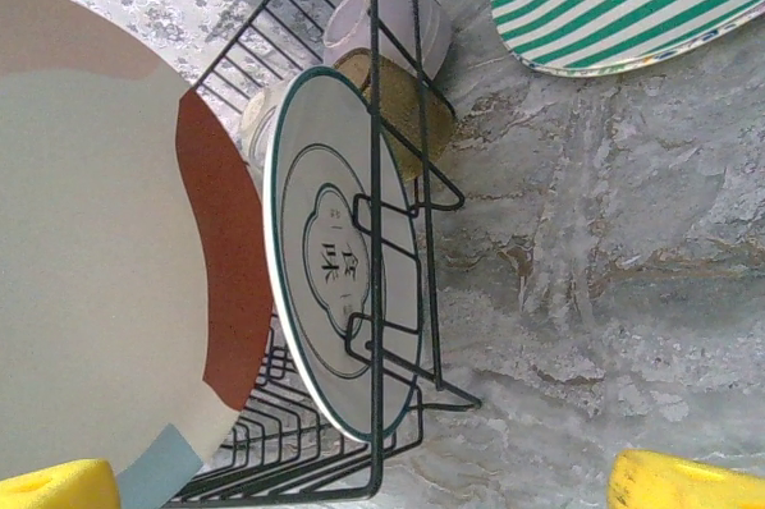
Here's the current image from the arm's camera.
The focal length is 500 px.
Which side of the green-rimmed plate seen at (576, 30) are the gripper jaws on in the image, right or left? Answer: Left.
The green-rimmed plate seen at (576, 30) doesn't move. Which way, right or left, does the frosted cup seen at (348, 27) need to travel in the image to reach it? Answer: Right.
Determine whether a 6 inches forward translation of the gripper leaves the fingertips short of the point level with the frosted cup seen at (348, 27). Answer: Yes.
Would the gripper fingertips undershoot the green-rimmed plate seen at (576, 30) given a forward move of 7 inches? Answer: Yes.
